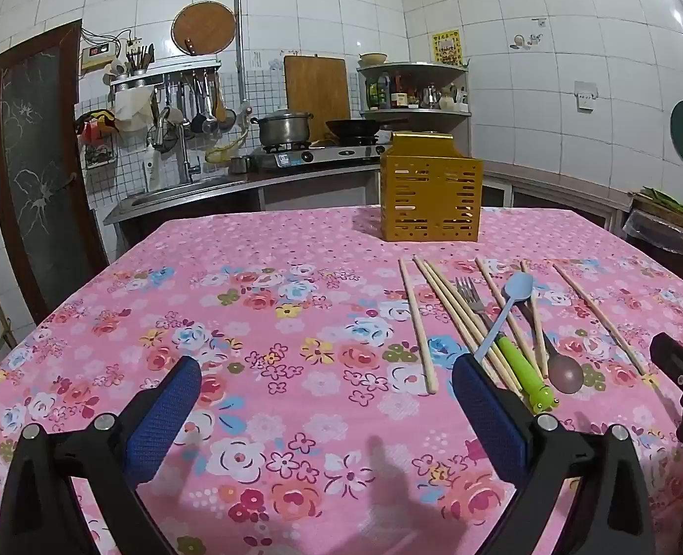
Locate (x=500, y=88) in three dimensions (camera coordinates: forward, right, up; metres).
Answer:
(1.439, 1.011, 1.167)

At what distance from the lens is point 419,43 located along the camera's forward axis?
176.3 centimetres

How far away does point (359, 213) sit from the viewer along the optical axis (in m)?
0.594

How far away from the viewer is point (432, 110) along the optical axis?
1.627 metres

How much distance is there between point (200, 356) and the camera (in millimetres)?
232

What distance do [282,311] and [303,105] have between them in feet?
5.570

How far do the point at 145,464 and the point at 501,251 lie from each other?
45.7 cm

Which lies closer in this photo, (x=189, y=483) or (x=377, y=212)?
(x=189, y=483)

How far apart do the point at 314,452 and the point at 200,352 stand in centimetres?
13.8

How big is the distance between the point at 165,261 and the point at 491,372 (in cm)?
44.3

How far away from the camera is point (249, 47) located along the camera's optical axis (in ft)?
4.286

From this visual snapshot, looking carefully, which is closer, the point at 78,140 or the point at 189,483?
the point at 189,483

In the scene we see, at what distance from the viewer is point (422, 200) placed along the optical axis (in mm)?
428

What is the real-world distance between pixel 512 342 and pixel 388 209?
0.270 meters

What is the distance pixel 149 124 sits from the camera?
3.715 feet

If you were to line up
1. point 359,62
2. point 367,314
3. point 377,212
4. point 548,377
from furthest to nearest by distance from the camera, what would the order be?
point 359,62 > point 377,212 > point 367,314 > point 548,377

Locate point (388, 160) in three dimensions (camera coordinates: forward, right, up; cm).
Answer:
(40.3, 6.7, 16.4)

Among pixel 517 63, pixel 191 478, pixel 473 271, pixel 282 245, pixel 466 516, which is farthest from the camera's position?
pixel 517 63

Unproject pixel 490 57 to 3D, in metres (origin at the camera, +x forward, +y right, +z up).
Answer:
(1.390, 0.970, 1.379)

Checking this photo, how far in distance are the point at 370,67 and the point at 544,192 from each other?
1351 millimetres

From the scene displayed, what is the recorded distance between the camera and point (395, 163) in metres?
0.406

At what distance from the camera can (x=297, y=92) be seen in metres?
1.556
